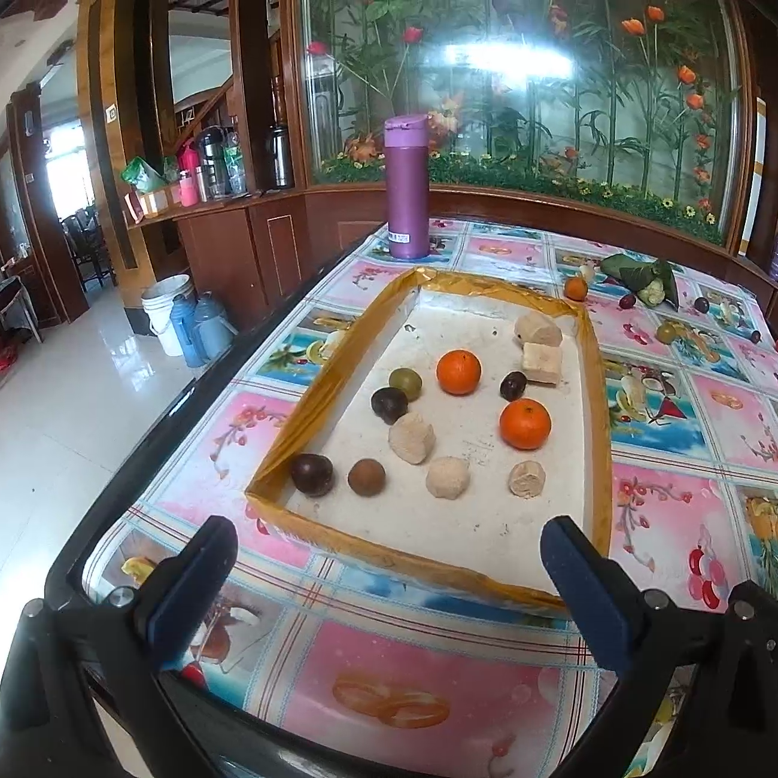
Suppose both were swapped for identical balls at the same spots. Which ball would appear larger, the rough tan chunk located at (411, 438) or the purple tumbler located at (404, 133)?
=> the rough tan chunk
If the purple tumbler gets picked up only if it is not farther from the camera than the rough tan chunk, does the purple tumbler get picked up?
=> no
